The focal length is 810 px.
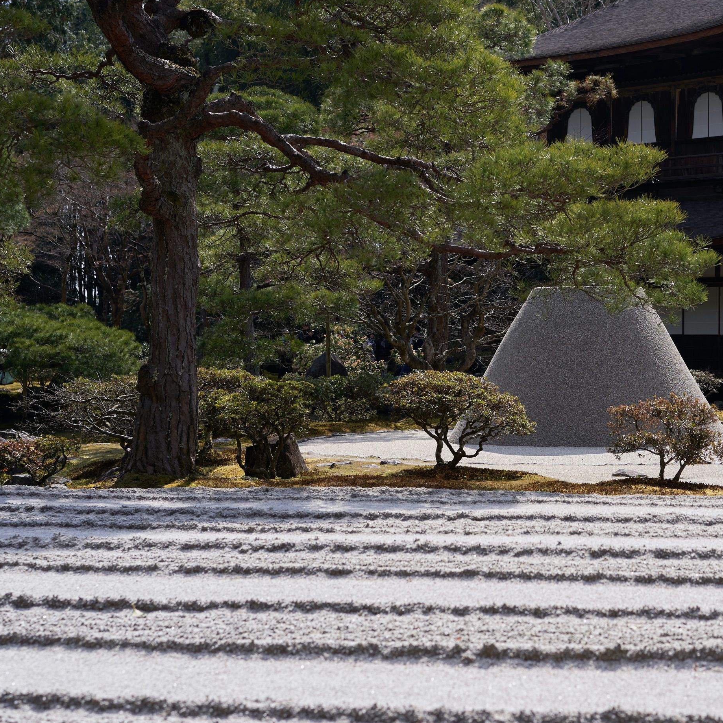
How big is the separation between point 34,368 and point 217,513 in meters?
9.12

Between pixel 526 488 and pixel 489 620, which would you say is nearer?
pixel 489 620

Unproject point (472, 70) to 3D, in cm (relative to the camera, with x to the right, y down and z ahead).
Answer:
(76, -200, 554)

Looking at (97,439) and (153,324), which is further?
(97,439)

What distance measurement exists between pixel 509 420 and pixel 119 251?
15.5 metres

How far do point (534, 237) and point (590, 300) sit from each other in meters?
2.92

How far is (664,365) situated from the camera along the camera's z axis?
8341mm

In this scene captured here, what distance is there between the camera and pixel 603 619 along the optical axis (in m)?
2.33

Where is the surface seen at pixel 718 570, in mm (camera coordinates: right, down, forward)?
(1222, 713, 2778)

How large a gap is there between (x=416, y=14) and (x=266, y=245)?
149 inches

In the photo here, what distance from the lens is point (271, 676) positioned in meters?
2.04

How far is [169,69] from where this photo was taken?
5880mm

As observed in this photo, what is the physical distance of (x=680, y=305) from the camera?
6453 mm

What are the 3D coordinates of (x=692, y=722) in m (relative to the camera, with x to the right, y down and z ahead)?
(0.73, 0.80, 1.80)

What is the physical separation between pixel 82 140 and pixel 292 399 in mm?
2413

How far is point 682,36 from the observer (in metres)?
13.2

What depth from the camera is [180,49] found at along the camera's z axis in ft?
21.1

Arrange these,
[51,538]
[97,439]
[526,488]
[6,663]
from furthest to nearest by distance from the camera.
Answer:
[97,439] > [526,488] > [51,538] > [6,663]

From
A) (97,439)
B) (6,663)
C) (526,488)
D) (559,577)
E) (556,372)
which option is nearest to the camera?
(6,663)

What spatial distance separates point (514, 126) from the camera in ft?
19.3

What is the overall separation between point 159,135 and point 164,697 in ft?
16.0

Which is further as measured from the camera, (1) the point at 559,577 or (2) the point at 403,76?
(2) the point at 403,76

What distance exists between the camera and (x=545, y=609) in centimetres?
239
